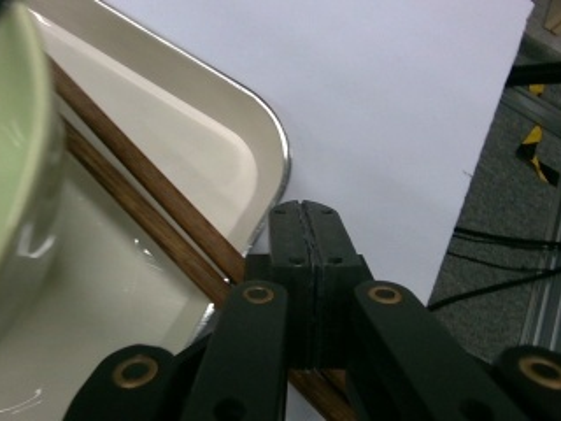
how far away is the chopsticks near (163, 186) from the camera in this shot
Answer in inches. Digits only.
4.2
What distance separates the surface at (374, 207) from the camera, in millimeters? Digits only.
149
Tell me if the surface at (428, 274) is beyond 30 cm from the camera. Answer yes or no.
No
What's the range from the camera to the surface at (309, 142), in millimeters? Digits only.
151
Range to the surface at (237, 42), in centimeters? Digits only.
15.9
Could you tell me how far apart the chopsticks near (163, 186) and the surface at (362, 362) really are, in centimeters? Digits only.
6.9
